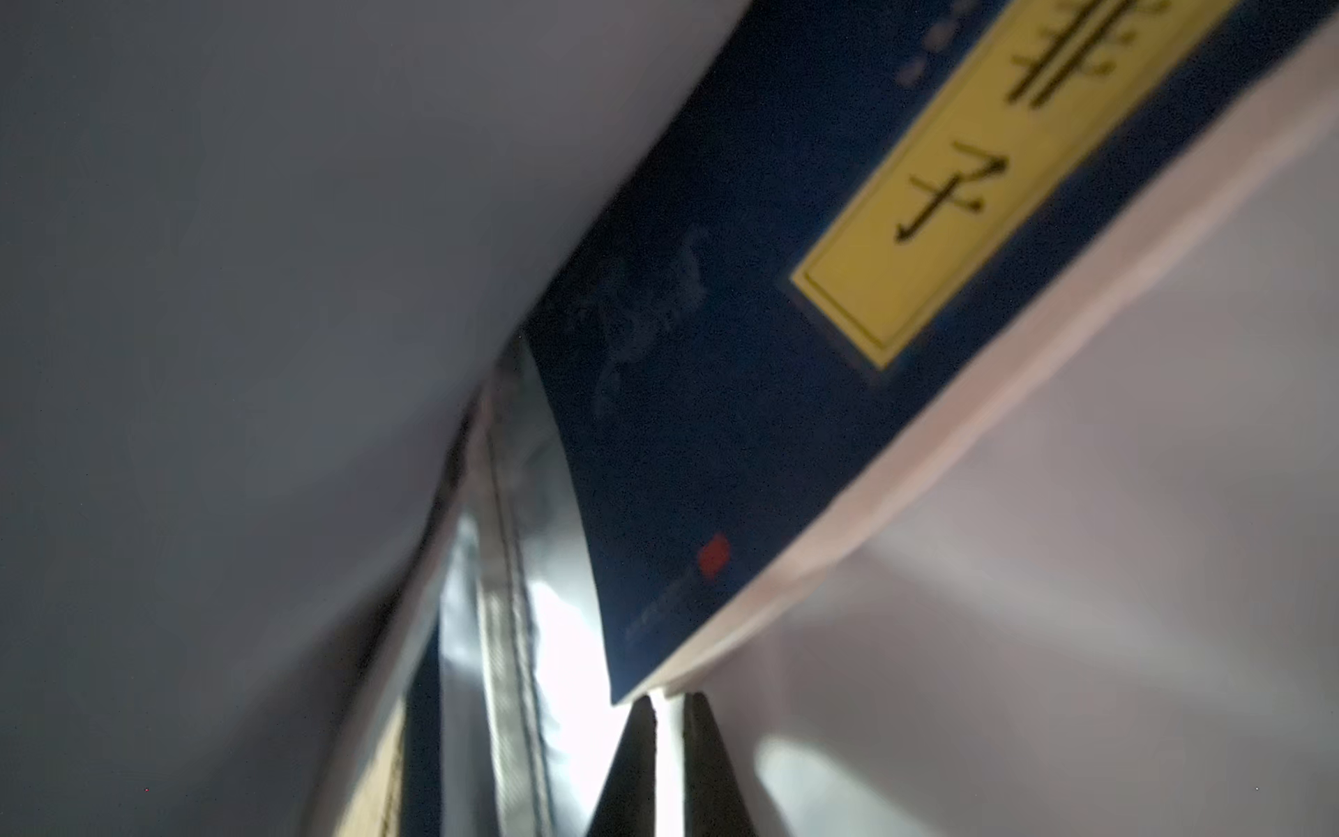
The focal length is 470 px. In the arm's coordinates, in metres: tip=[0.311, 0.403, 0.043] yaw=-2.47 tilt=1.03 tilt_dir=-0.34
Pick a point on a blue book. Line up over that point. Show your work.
Blue book: pixel (778, 329)
Spot straight below the gripper: (660, 687)
Gap right in the picture: about 0.043 m
Gap up in the picture: about 0.050 m
Picture right, in the arm's axes = (cos(yaw), sin(yaw)) = (cos(-2.47), sin(-2.47)) = (-0.783, -0.622)
Picture up, in the arm's axes = (-sin(yaw), cos(yaw)) = (0.622, -0.783)
Move = gap right * picture right + gap up * picture up = 0.043 * (-0.783, -0.622) + 0.050 * (0.622, -0.783) = (-0.003, -0.066) m
New position = tip + move = (0.311, 0.403) + (-0.003, -0.066) = (0.308, 0.337) m
Length of the move = sqrt((-0.003)^2 + (-0.066)^2) = 0.066 m
Lined up before moving (within 0.02 m)? 0.066 >= 0.02, so no
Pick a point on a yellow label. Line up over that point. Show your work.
Yellow label: pixel (1067, 62)
Spot straight below the gripper: (660, 687)
Gap right in the picture: about 0.080 m
Gap up in the picture: about 0.063 m
Picture right, in the arm's axes = (cos(yaw), sin(yaw)) = (cos(-2.47), sin(-2.47)) = (-0.783, -0.622)
Picture up, in the arm's axes = (-sin(yaw), cos(yaw)) = (0.622, -0.783)
Move = gap right * picture right + gap up * picture up = 0.080 * (-0.783, -0.622) + 0.063 * (0.622, -0.783) = (-0.023, -0.099) m
New position = tip + move = (0.311, 0.403) + (-0.023, -0.099) = (0.288, 0.304) m
Length of the move = sqrt((-0.023)^2 + (-0.099)^2) = 0.102 m
Lined up before moving (within 0.02 m)? 0.102 >= 0.02, so no
